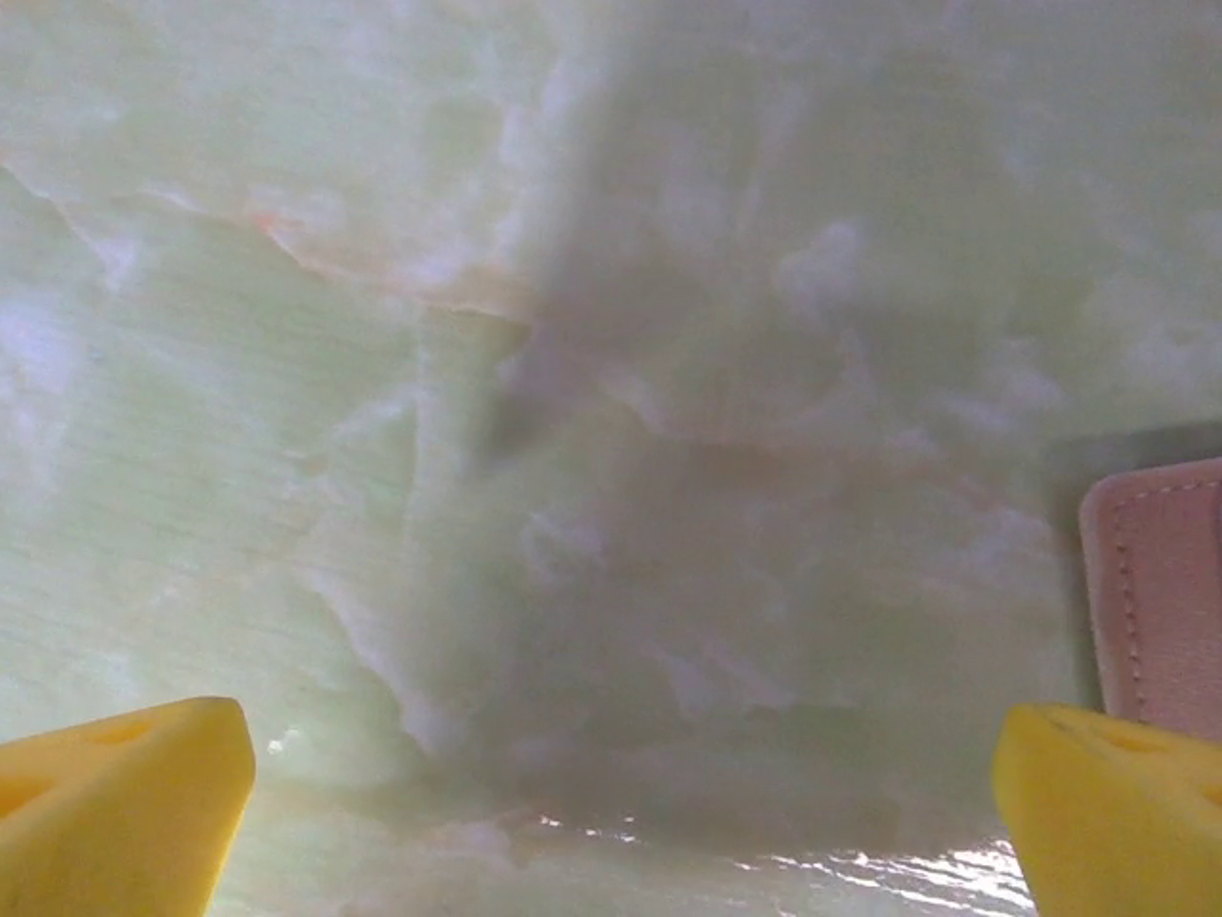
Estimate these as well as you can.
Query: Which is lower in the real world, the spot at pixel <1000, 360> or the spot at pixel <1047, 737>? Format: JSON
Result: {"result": "spot at pixel <1000, 360>"}
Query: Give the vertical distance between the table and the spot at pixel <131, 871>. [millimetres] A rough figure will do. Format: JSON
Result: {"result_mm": 38}
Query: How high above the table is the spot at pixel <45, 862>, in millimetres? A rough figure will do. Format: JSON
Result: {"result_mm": 49}
